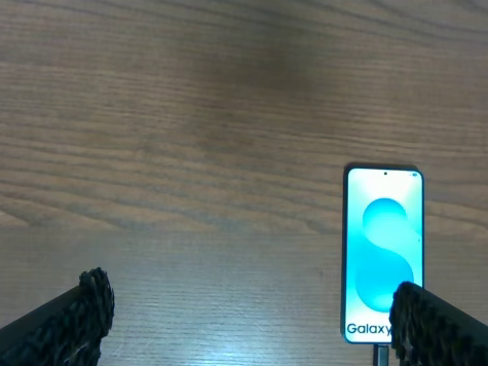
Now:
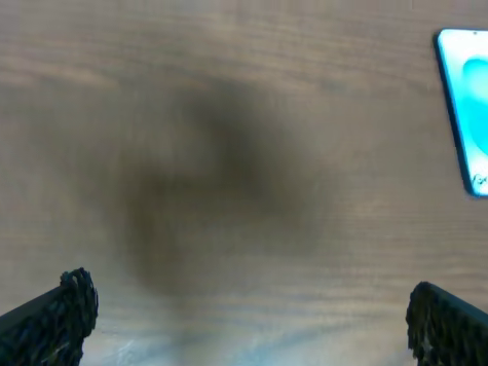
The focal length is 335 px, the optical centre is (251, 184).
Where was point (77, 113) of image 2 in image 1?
out of view
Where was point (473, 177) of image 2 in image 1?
[347, 326]
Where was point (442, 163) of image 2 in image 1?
[323, 306]
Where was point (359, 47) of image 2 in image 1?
[263, 183]
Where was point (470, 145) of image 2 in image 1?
[351, 293]
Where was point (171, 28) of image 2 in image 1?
[77, 165]
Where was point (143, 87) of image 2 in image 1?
[48, 229]
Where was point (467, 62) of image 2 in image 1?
[374, 201]
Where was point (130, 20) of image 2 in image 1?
[39, 156]
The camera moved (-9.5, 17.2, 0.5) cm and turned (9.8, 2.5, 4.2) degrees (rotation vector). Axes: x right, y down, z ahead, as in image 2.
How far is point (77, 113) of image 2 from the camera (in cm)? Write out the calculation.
Same point in image 1: out of view, so can't triangulate
Depth ~ 24.3 cm
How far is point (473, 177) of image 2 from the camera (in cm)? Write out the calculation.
Same point in image 1: (347, 326)
Lens distortion: small
With the camera's turn undone = (347, 326) rotated by (-9.8, -2.5, -4.2) degrees = (352, 389)
Shift in y = 389 - 177 = 212 px
Pixels from centre = 389 - 184 = 205 px
Depth = (focal length * move down - pixels from centre * move ahead) / shift = (335 * 17.2 - 205 * 0.5) / 212 = (5762 - 102.5) / 212 = 5659.5 / 212 = 26.7 cm
